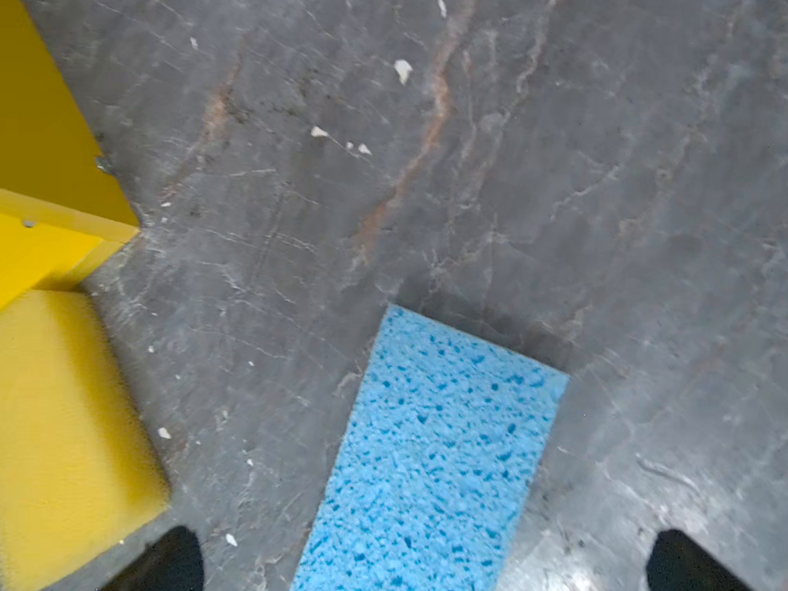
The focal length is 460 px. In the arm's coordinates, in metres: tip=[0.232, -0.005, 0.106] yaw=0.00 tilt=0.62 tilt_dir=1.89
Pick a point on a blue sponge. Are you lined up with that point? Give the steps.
Blue sponge: at (453, 414)
Spot straight below the gripper: (471, 450)
Error right in the picture ≈ -0.008 m
Error up in the picture ≈ 0.012 m
Picture right, in the arm's axes = (cos(yaw), sin(yaw)) = (cos(0.00), sin(0.00)) = (1.000, 0.000)
Picture up, in the arm's axes = (-sin(yaw), cos(yaw)) = (0.000, 1.000)
Move = error right × picture right + error up × picture up = -0.008 × (1.000, 0.000) + 0.012 × (0.000, 1.000) = (-0.008, 0.012) m
Goal = tip + move = (0.232, -0.005) + (-0.008, 0.012) = (0.224, 0.007) m
Length of the move = √((-0.008)² + 0.012²) = 0.014 m
Lined up (within 0.02 m)? 0.014 < 0.02, so yes
